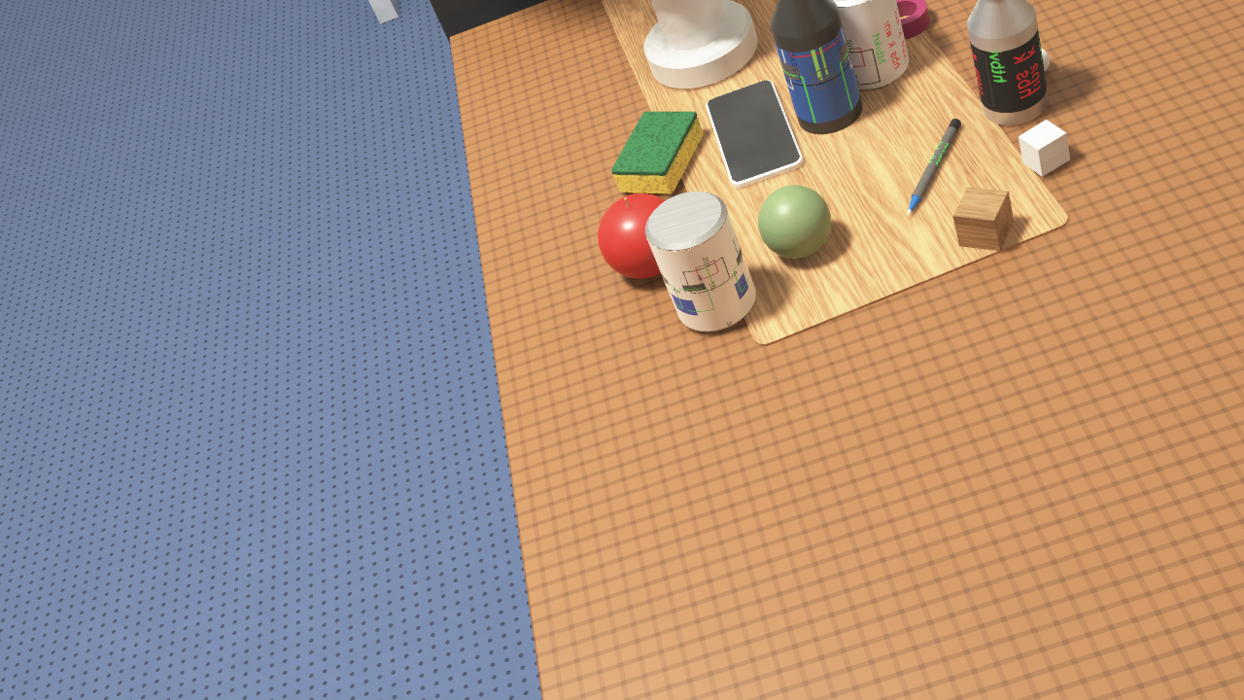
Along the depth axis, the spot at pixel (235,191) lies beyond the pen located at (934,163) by 2.02 m.
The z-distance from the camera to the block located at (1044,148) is 1.35 m.
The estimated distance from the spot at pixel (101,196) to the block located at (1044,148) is 2.78 m.
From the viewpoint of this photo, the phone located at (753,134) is 1.53 m away.
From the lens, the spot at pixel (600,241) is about 1.42 m away.
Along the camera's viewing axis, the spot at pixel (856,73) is 1.52 m out.
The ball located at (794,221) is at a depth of 1.35 m.
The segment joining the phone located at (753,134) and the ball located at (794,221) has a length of 0.21 m.
